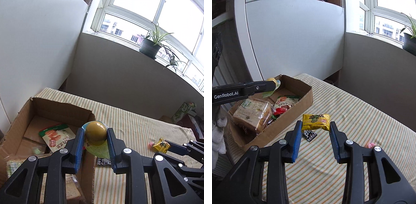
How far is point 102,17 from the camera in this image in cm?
102.9

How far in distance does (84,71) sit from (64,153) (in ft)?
2.37

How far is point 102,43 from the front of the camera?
614 mm

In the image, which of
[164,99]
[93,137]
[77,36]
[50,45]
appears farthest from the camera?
[164,99]

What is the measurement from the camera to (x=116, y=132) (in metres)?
0.31

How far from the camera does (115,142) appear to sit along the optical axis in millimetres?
89

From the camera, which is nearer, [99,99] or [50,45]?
[50,45]

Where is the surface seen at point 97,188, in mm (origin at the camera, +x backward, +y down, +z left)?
(-166, 180, 7)

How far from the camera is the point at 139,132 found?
0.34 m

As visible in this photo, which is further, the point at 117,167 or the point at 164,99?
the point at 164,99

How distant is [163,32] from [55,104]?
162.9cm

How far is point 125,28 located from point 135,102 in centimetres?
102.2

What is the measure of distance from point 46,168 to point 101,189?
0.18 meters

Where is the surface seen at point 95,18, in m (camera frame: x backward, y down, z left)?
(-1.005, -1.041, 0.067)

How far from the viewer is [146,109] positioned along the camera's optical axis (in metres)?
0.93

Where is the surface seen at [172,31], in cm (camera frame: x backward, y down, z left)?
(-104.6, -105.1, -107.0)

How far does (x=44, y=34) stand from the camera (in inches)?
8.82

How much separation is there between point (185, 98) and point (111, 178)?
1052 mm

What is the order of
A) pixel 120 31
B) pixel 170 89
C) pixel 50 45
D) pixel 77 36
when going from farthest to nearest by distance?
pixel 120 31 > pixel 170 89 > pixel 77 36 > pixel 50 45

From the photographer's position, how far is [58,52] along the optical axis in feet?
1.25

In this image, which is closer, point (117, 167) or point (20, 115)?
point (117, 167)

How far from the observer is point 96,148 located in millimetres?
110

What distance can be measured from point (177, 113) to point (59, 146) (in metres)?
1.16
